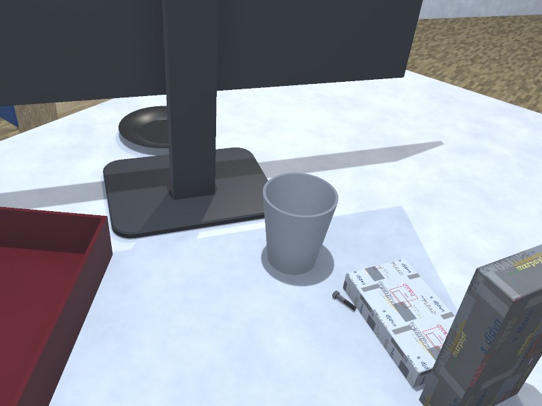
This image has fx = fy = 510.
- d(the box at (402,315), the spot at (292,318)) (cm): 11.3
- depth reading for the spot at (500,396) (cm): 46.7
- dist the bolt at (343,300) to the monitor at (185,71) (cm): 30.8
- depth at the monitor at (185,71) (cm): 57.5
- the bolt at (343,300) farther than the spot at (479,399) by (cm): 11.7
- distance from camera to the cup at (295,231) (cm): 54.3
- depth reading for the box at (402,315) (cm): 52.5
